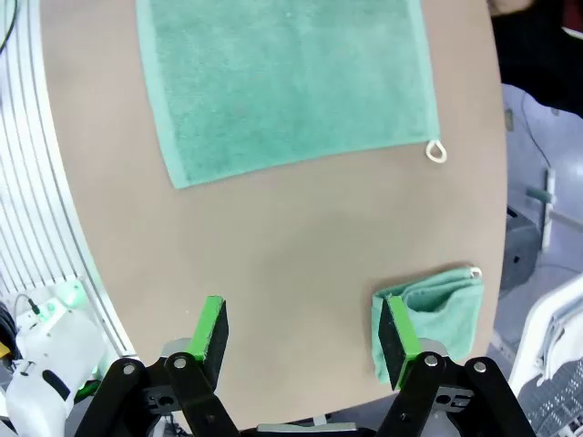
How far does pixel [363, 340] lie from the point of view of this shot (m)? Approx. 0.475 meters.
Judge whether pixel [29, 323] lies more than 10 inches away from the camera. Yep.
